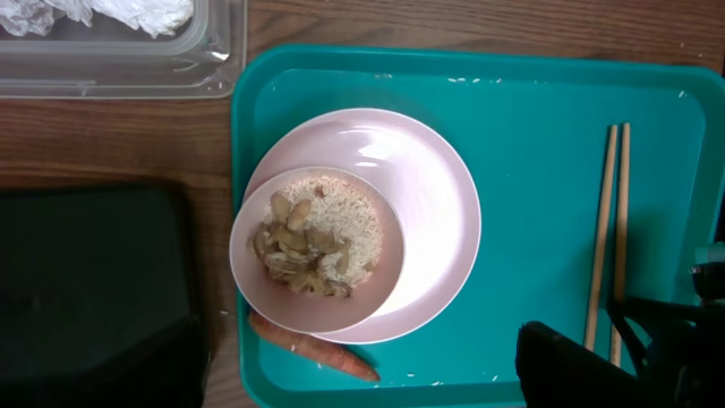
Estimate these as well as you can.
Operator: How far away along the pointing direction is the white plate near <368, 142> from the gripper fingertips? [inches]
Robot: 8.2
Operator: How much more must the gripper move forward for its fingers to be level with the carrot near <323, 351>? [inches]
Robot: 5.6
Operator: Where is the carrot near <323, 351> left-right relative to the gripper fingers, and how far? [inches]
Robot: left by 1.3
